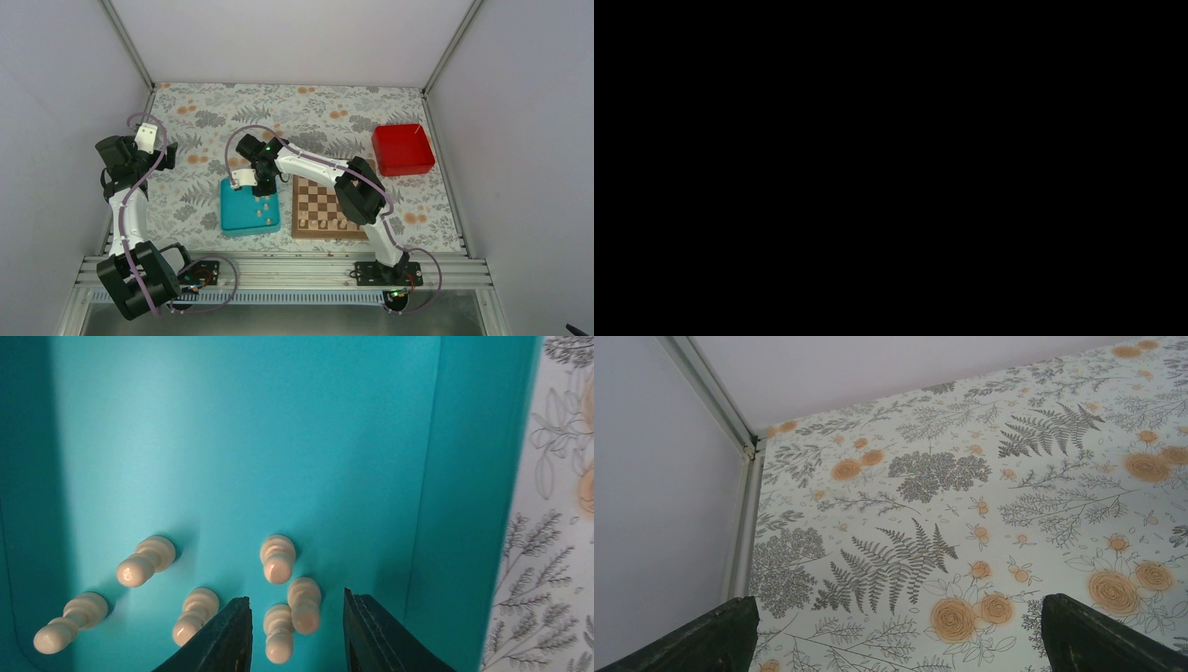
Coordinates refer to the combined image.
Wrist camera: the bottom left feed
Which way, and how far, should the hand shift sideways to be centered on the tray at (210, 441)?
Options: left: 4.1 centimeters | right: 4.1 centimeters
left: 4.1 centimeters

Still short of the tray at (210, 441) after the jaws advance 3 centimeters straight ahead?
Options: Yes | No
Yes

